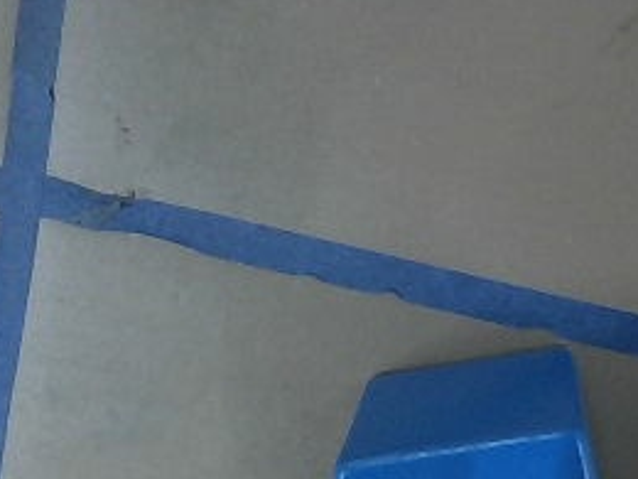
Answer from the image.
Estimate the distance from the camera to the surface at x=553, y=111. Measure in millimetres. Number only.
245

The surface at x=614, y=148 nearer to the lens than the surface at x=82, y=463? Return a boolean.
True

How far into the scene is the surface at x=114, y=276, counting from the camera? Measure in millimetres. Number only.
270

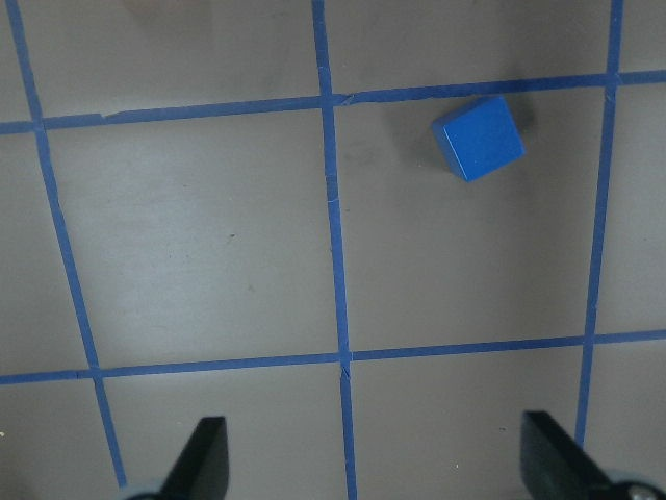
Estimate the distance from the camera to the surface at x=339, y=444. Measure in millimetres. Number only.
503

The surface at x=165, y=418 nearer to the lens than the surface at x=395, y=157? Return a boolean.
False

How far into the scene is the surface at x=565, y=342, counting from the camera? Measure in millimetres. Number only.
470

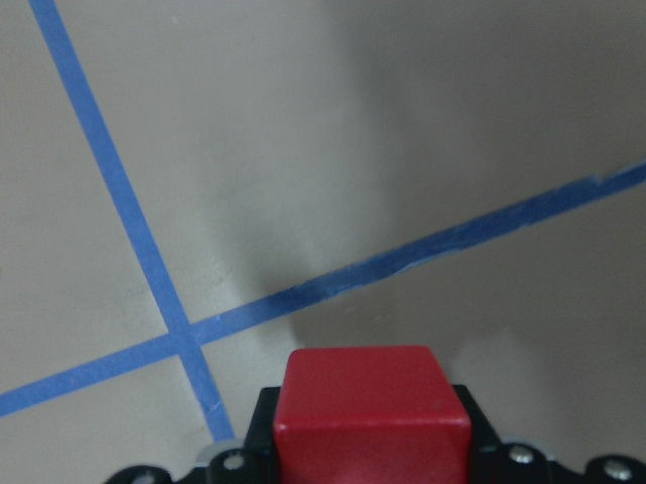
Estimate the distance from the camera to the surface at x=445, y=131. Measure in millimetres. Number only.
182

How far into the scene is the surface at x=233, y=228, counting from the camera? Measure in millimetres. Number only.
192

